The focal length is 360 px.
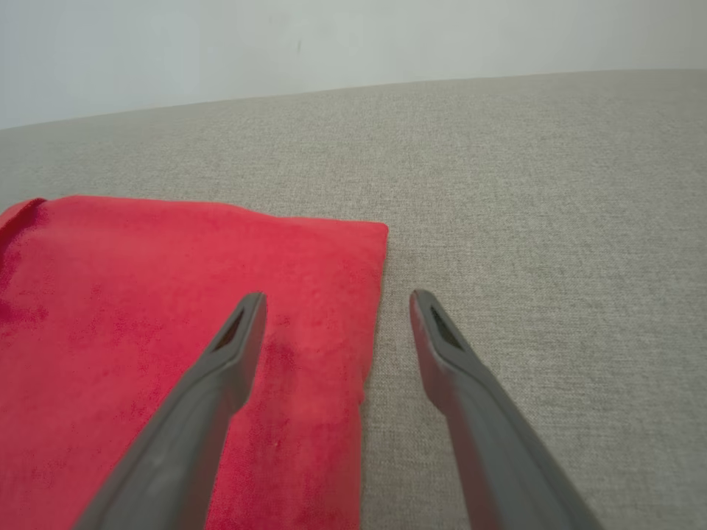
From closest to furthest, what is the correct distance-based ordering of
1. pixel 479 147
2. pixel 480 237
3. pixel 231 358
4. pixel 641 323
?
pixel 231 358
pixel 641 323
pixel 480 237
pixel 479 147

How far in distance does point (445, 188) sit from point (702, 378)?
147 millimetres

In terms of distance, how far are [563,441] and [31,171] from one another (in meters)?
0.42

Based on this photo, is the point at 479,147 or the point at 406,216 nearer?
the point at 406,216

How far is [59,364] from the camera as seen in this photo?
14.3 centimetres

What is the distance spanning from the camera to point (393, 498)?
120 millimetres

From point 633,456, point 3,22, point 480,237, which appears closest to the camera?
point 633,456

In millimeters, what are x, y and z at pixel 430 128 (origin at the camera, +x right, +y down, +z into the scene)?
(57, -100, 272)

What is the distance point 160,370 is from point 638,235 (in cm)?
22.9

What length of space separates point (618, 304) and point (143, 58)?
0.66 meters

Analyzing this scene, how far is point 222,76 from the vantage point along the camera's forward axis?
1.805ft

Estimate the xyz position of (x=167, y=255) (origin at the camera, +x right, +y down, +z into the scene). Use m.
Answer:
(-0.084, -0.004, 0.164)

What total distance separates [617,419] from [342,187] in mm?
180

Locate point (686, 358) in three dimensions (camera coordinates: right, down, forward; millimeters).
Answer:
(132, 37, 137)

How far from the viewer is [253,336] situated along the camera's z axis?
0.09 metres

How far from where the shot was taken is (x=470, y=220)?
0.645 feet

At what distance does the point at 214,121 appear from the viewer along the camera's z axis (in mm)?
336

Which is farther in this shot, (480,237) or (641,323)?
(480,237)

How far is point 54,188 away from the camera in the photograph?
27.5 cm

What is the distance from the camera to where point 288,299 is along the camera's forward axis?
0.467 ft

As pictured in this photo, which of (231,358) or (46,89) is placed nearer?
(231,358)

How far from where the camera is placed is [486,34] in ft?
1.57

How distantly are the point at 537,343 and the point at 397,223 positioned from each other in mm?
93
